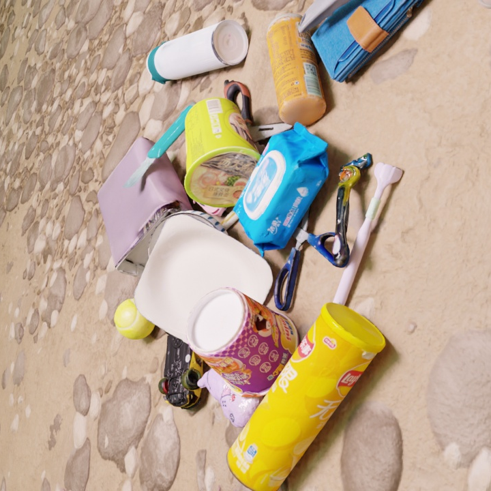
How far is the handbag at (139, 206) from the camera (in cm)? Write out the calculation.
Edge pixels: (177, 173), (111, 257)
True size across the view ≈ 17.0 cm
Size in pixels = sqrt((177 - 111)^2 + (257 - 173)^2) = 107 px
Focal length ≈ 630 px
Depth = focal length * true size / size in pixels = 630 * 17.0 / 107 = 100.1 cm
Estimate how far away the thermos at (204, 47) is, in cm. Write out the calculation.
Edge pixels: (149, 71), (247, 35)
True size across the view ≈ 17.2 cm
Size in pixels = sqrt((247 - 149)^2 + (71 - 35)^2) = 104 px
Depth = focal length * true size / size in pixels = 630 * 17.2 / 104 = 104.2 cm
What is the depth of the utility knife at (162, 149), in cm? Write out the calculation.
Edge pixels: (193, 105), (124, 186)
True size across the view ≈ 16.6 cm
Size in pixels = sqrt((193 - 124)^2 + (186 - 105)^2) = 106 px
Depth = focal length * true size / size in pixels = 630 * 16.6 / 106 = 98.7 cm
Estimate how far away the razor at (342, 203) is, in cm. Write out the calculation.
Edge pixels: (364, 154), (336, 266)
True size across the view ≈ 12.7 cm
Size in pixels = sqrt((364 - 336)^2 + (266 - 154)^2) = 115 px
Depth = focal length * true size / size in pixels = 630 * 12.7 / 115 = 69.6 cm
